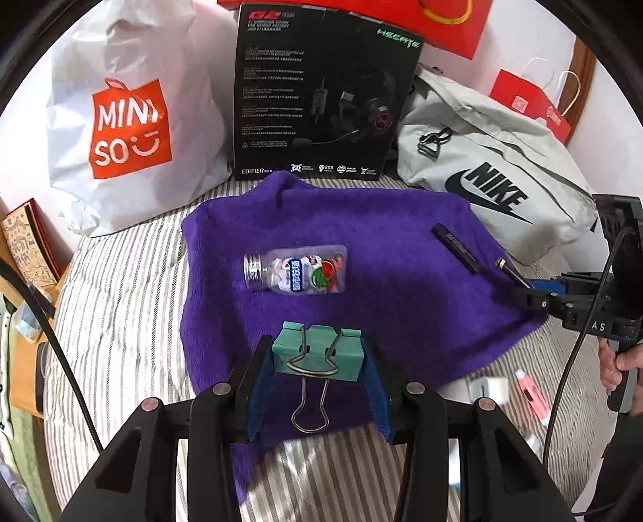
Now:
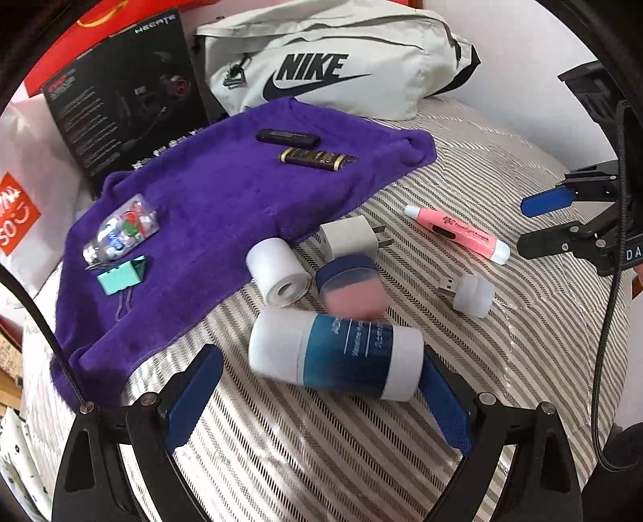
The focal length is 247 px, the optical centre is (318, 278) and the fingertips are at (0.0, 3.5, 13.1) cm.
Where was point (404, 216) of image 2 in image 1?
[513, 375]
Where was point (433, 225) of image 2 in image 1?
[525, 389]
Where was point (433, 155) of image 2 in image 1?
[540, 323]
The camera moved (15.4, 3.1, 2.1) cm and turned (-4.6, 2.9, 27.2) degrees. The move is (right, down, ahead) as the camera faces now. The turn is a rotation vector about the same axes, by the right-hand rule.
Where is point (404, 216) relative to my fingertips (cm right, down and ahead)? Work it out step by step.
In image 1: (513, 375)
Lens distortion: too large to triangulate
Estimated depth ≈ 18.2 cm
Right of the camera ≈ 6.8 cm
Down from the camera ≈ -4.9 cm
Offset = (right, down, depth) - fingertips = (6.8, -4.9, 18.2) - (0.0, 3.5, 13.1) = (6.8, -8.4, 5.1) cm
Would the fingertips close on that exact spot? no
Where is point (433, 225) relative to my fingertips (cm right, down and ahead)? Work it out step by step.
In image 1: (525, 389)
Lens distortion: too large to triangulate
Estimated depth ≈ 16.5 cm
Right of the camera ≈ 8.5 cm
Down from the camera ≈ -3.9 cm
Offset = (right, down, depth) - fingertips = (8.5, -3.9, 16.5) - (0.0, 3.5, 13.1) = (8.5, -7.4, 3.4) cm
Would the fingertips close on that exact spot? no
